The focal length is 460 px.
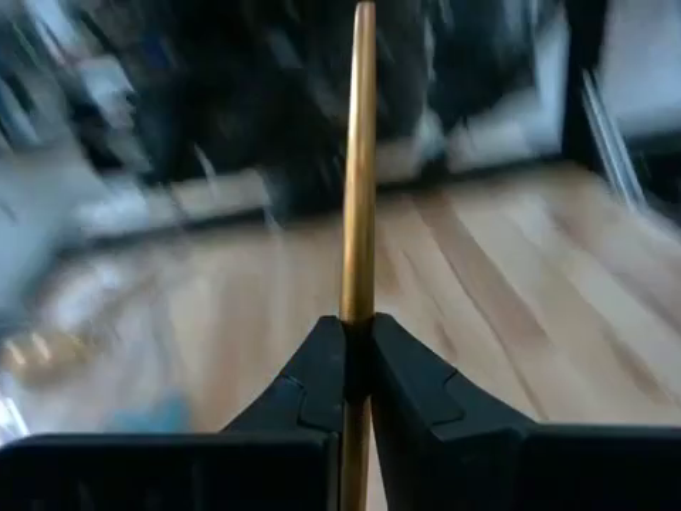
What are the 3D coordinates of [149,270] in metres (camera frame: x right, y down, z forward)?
(-0.241, 0.019, 0.563)

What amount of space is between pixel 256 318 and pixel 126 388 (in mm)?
134

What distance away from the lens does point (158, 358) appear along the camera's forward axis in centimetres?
42.7

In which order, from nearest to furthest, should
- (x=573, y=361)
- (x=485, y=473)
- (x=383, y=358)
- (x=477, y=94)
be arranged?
(x=485, y=473) → (x=383, y=358) → (x=573, y=361) → (x=477, y=94)

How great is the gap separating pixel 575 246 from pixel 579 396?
7.96 inches

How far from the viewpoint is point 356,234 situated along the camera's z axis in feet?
0.34

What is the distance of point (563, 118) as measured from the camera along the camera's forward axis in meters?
0.63

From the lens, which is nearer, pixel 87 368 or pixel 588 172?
pixel 87 368

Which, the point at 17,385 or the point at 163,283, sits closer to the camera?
the point at 17,385

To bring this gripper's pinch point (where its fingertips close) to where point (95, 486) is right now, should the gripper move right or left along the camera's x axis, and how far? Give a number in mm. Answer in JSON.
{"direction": "left", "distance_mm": 22}

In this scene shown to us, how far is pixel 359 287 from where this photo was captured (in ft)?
0.33

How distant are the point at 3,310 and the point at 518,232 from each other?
54.0 cm

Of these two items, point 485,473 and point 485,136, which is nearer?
point 485,473

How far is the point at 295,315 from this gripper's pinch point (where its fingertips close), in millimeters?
351

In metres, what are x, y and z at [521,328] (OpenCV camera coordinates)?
(0.153, 0.062, 0.400)

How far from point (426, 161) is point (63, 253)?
0.53 m

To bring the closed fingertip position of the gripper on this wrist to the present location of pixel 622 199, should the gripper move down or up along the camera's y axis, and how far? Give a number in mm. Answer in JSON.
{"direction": "up", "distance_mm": 85}

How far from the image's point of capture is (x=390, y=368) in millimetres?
78

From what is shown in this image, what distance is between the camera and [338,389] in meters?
0.07

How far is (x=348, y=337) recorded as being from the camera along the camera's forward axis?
94 mm

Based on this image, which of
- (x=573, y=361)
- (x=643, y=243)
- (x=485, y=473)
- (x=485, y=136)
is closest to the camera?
(x=485, y=473)

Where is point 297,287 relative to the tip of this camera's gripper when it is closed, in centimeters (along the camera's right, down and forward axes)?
(-5.0, 1.5, 38.5)

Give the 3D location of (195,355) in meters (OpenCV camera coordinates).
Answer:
(-0.138, 0.095, 0.425)

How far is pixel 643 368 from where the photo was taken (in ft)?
1.14

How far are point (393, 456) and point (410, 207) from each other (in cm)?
54.8

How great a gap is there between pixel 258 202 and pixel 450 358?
379 mm

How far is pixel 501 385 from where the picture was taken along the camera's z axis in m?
0.35
